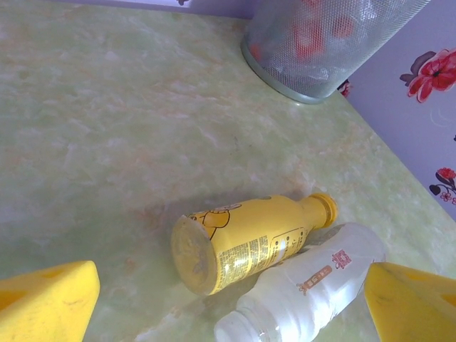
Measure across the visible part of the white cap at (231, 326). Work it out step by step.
True span ≈ 3.0 cm
Endpoints: (215, 326), (253, 326)
Span in the image = 253 - 215 = 38 px
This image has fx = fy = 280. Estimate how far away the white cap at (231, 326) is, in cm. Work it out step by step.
Distance from the camera = focal length × true span / span in the image = 280 × 3.0 / 38 = 22.1 cm
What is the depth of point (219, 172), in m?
0.35
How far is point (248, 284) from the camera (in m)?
0.28
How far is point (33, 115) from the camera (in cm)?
28.6
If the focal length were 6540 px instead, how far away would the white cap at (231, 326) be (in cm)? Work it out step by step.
Distance from the camera = focal length × true span / span in the image = 6540 × 3.0 / 38 = 516.3 cm
